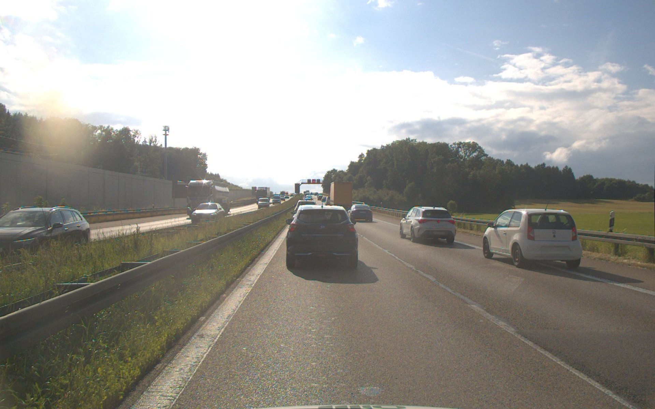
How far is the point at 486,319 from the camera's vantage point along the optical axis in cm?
745

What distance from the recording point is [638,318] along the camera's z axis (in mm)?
7694

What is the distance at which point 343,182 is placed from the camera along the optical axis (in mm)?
76139

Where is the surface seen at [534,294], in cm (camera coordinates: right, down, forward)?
(354, 158, 970)

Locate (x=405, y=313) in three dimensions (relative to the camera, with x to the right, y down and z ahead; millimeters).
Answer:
(1038, 1528, 7872)

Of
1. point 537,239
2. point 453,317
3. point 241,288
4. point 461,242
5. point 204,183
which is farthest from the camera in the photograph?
point 204,183

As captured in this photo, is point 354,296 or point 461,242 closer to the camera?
point 354,296

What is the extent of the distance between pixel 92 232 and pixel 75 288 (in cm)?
463

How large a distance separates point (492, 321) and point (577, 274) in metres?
6.63

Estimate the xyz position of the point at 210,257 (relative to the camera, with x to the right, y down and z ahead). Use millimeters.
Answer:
(-2584, 1132, 11634)

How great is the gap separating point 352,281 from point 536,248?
543 cm

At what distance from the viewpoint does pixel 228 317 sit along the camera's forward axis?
7460 millimetres

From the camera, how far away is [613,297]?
9631 mm

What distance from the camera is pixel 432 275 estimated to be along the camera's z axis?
38.9 feet

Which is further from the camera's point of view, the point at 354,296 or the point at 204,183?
the point at 204,183

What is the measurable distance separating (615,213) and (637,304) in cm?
950

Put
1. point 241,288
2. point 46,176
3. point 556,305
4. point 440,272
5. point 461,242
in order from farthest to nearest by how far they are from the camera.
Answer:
1. point 46,176
2. point 461,242
3. point 440,272
4. point 241,288
5. point 556,305

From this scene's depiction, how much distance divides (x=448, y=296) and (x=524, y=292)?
1.57m

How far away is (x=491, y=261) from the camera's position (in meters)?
15.3

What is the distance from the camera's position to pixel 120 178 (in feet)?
239

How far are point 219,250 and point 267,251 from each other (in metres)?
4.91

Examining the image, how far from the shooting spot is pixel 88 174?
62.4 metres

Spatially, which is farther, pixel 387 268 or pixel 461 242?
pixel 461 242
